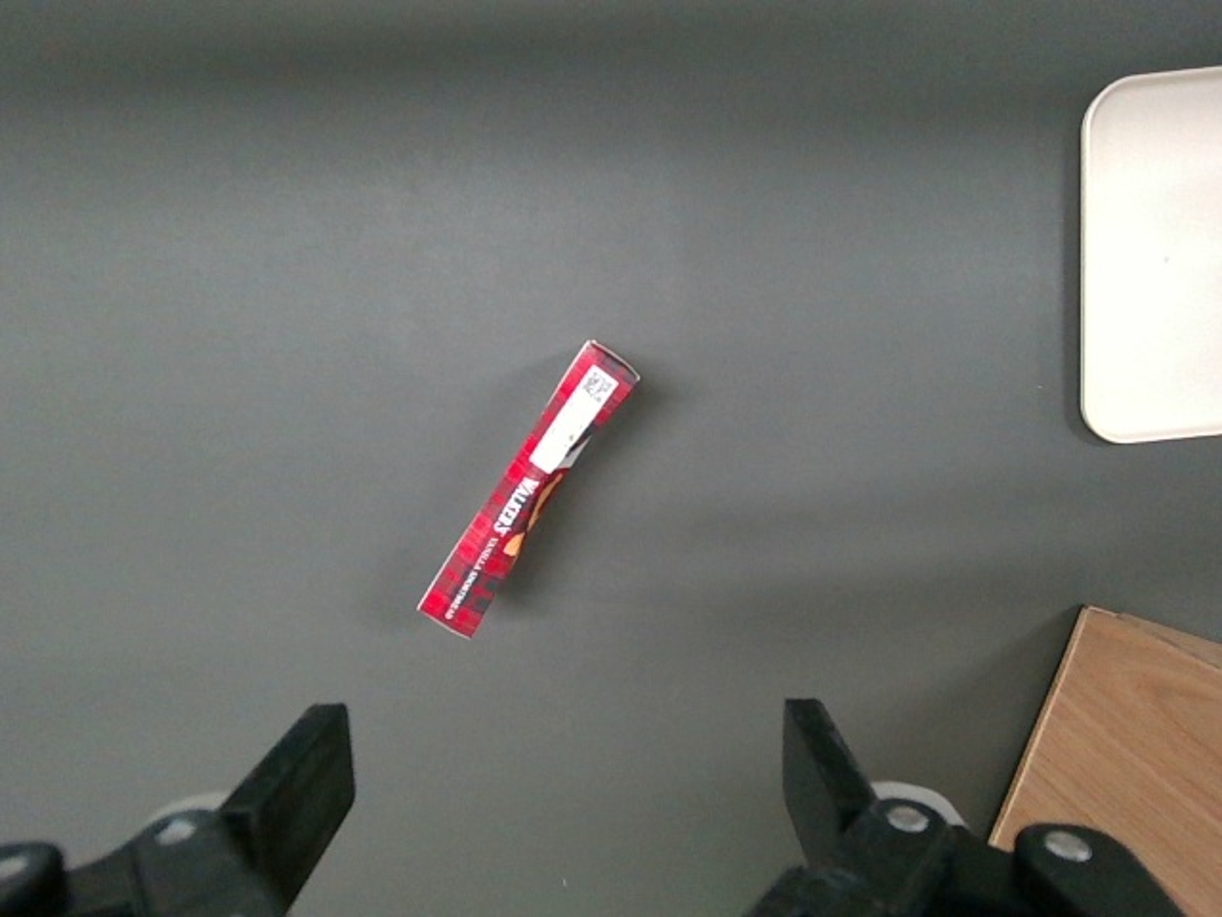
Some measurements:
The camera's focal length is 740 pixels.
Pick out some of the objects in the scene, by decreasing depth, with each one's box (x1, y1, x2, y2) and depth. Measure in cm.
- white plastic tray: [1083, 67, 1222, 443], 53.5 cm
- red snack box: [418, 340, 640, 638], 47.4 cm

